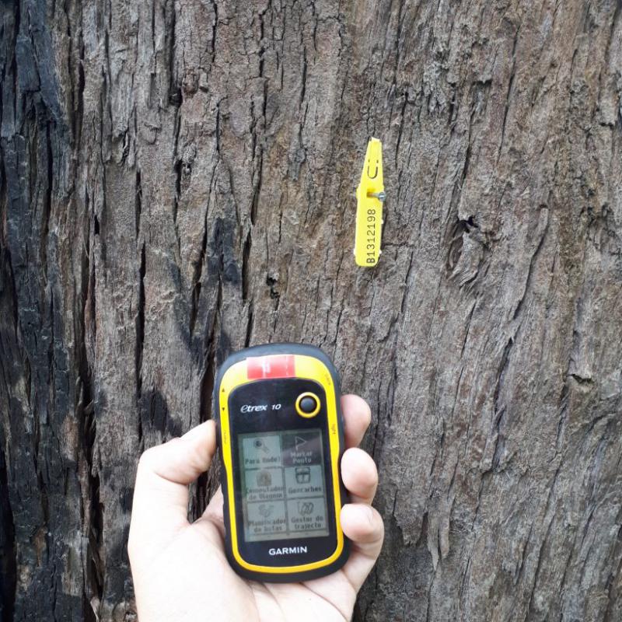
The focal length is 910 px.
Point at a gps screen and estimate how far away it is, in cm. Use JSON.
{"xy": [283, 484], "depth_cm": 40.2}
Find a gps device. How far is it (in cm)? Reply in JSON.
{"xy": [281, 463], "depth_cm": 40.2}
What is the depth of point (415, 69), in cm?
39.3
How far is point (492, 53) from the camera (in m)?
0.390
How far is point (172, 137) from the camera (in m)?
0.405
